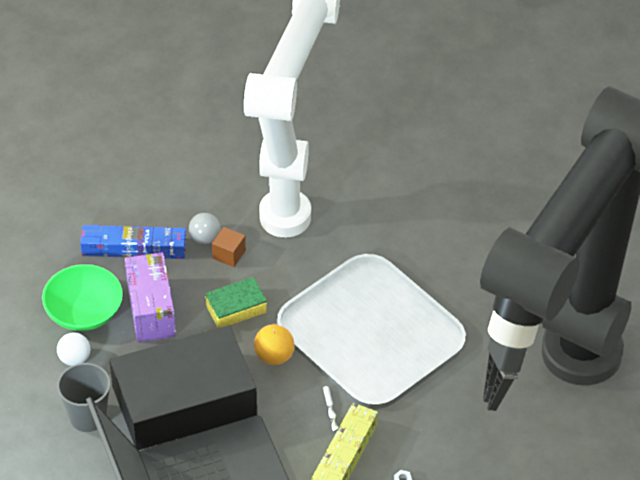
What's the depth of the ball near column 204, row 228 in this frame, in cm? Leave out the unit.
Answer:
442
So how far away from us is point column 209, row 396 in this picture, in cm? Leave out the unit.
Answer:
415
Give the depth of point column 217, row 378 relative to the camera. Give it in cm. Leave out the unit.
Answer:
417
Distance between the ball near column 204, row 228 and the box near column 183, row 387 please
Give it in cm. Leave out the unit.
Answer:
38
Find the distance between the box near column 183, row 387 and the camera. Give it in cm. Leave out the unit.
Answer:
416
is the camera less than 200cm away from point column 586, row 225
(yes/no)
Answer:
no
How far off is point column 298, row 314 from whoever took this picture, in cm? Leave out the unit.
Answer:
436
What depth would a depth sensor at the camera report for point column 284, row 347, in cm? Leave out the unit.
Answer:
425
